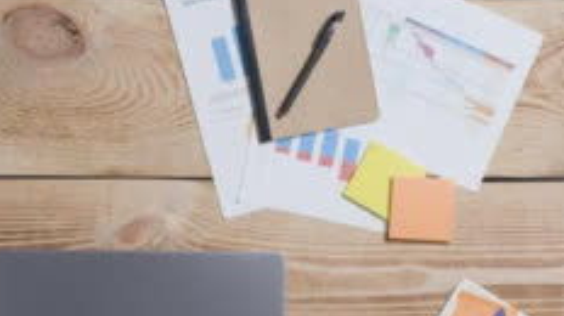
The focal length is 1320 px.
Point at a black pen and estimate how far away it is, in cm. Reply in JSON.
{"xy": [312, 61], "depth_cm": 161.5}
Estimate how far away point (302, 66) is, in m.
1.62
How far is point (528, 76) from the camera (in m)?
1.64
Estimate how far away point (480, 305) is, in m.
1.63
